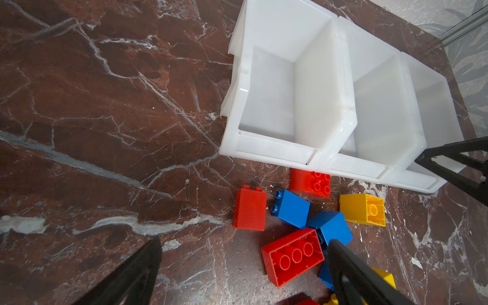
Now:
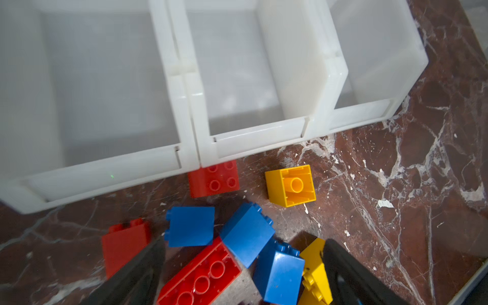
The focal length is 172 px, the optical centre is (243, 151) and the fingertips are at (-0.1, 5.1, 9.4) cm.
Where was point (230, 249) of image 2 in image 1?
[323, 237]
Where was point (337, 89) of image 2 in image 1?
[414, 156]
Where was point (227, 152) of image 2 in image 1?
[335, 168]
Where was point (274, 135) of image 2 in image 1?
[362, 169]
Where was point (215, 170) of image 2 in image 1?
[318, 176]
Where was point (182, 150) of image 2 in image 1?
[318, 153]
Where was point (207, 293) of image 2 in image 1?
[299, 264]
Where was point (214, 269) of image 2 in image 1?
[306, 248]
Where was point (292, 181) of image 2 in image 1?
[371, 206]
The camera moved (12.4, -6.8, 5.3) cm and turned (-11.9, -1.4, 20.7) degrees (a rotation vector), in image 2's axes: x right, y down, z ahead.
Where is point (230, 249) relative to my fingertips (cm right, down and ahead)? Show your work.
Match in image 1: (323, 237)
Lens distortion: small
Corrected for the turn = (323, 237) rotated by (11.9, 1.4, -20.7) degrees = (341, 166)
Disparity in x = 341 - 230 = 111 px
Pixels from centre = 341 - 243 = 98 px
Depth = (focal length * move right - pixels from centre * move ahead) / disparity = (172 * 12.4 - 98 * 5.3) / 111 = (2132.8 - 519.4) / 111 = 1613.4 / 111 = 14.5 cm
Right of the camera ≈ -1.1 cm
Down from the camera ≈ 7.8 cm
From the fingertips = (right, down, depth) - fingertips = (-1.1, 7.8, 14.5) - (-0.1, 5.1, 9.4) = (-1.0, 2.7, 5.1) cm
Between the fingers? no
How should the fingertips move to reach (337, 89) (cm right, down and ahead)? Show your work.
Match in image 1: (414, 156)
Lens distortion: small
Corrected for the turn = (414, 156) rotated by (11.9, 1.4, -20.7) degrees = (416, 53)
Disparity in x = 416 - 337 = 79 px
Pixels from centre = 416 - 243 = 173 px
Depth = (focal length * move right - pixels from centre * move ahead) / disparity = (172 * 12.4 - 173 * 5.3) / 79 = (2132.8 - 916.9) / 79 = 1215.9 / 79 = 15.4 cm
Right of the camera ≈ 8.5 cm
Down from the camera ≈ -5.2 cm
From the fingertips = (right, down, depth) - fingertips = (8.5, -5.2, 15.4) - (-0.1, 5.1, 9.4) = (8.6, -10.3, 6.0) cm
Between the fingers? no
